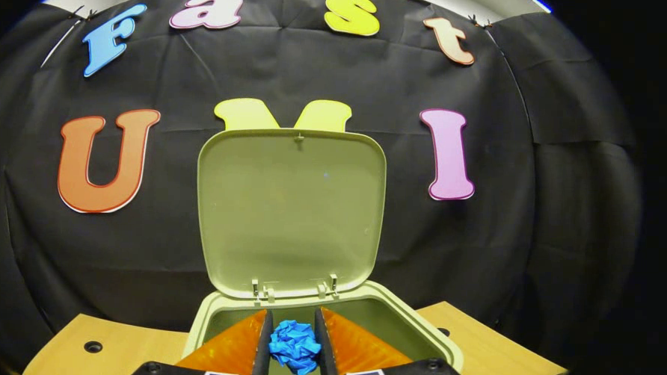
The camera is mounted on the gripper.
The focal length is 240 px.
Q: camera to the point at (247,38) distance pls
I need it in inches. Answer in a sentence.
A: Relative to the camera, the point at (247,38) sits at a depth of 19.6 in.
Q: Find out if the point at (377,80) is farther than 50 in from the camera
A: No
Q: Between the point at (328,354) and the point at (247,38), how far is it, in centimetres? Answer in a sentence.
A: The vector from the point at (247,38) to the point at (328,354) has a length of 72.2 cm.
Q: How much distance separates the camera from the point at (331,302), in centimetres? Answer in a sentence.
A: The camera sees the point at (331,302) at a depth of 22.6 cm.
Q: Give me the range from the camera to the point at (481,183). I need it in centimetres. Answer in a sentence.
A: From the viewpoint of this photo, the point at (481,183) is 62.8 cm away.
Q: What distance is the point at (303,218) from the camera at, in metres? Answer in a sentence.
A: From the lens, the point at (303,218) is about 0.223 m away.
